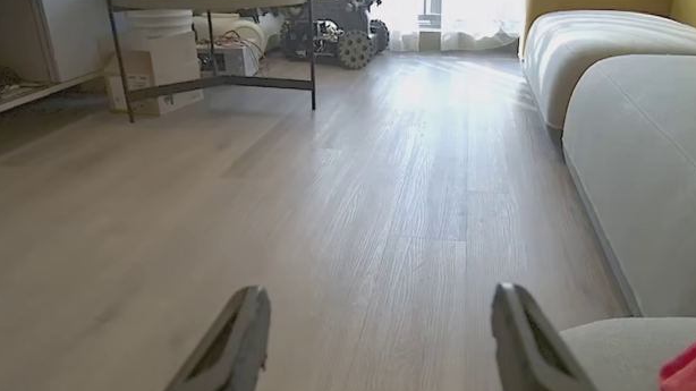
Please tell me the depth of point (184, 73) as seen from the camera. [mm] 2416 mm
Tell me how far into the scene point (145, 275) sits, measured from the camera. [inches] 47.0 in
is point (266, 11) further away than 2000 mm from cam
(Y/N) Y
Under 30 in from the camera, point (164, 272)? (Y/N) N
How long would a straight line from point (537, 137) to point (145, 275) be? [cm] 138.8 cm
